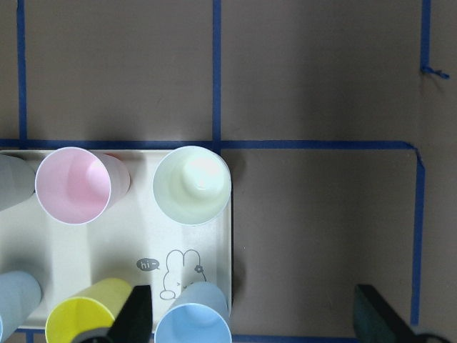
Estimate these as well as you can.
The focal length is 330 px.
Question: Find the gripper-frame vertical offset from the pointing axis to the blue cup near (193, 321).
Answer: 0.15 m down

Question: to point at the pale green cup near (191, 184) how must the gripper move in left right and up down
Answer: 0.06 m to the left, 0.02 m up

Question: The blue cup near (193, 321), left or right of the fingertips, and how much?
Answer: 0.06 m to the left

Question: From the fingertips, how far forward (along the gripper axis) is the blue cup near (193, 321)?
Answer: ~0.23 m

